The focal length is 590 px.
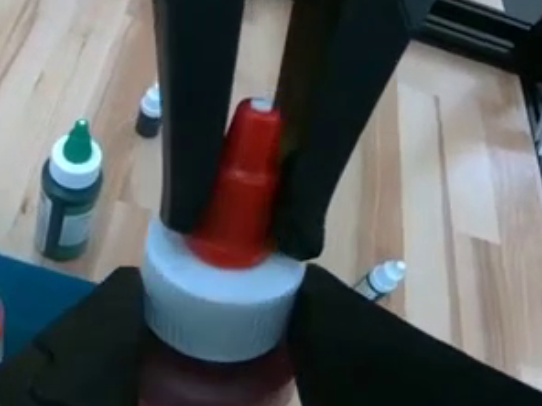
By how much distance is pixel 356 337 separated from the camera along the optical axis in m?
0.079

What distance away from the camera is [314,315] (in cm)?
9.0

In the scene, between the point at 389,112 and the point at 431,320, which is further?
the point at 389,112

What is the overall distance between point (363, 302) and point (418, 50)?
0.591 m

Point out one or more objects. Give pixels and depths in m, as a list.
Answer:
- white collar [207,282]: 0.091 m

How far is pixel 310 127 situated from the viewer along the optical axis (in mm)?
87

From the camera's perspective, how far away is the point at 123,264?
1.265ft

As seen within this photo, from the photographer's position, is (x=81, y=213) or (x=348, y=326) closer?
(x=348, y=326)

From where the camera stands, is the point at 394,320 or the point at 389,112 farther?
the point at 389,112

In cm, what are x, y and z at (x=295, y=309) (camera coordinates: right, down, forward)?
(0.4, 1.7, 9.9)

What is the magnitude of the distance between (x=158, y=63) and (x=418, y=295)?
1.330ft

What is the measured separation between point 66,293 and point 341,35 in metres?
0.262

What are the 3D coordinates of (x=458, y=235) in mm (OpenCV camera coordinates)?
(148, 26, 513)

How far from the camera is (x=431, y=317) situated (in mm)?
456

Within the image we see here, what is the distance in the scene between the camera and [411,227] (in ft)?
1.636

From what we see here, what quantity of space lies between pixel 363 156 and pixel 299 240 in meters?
0.441

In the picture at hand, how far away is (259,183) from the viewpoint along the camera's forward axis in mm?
88

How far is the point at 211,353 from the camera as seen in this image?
0.313ft
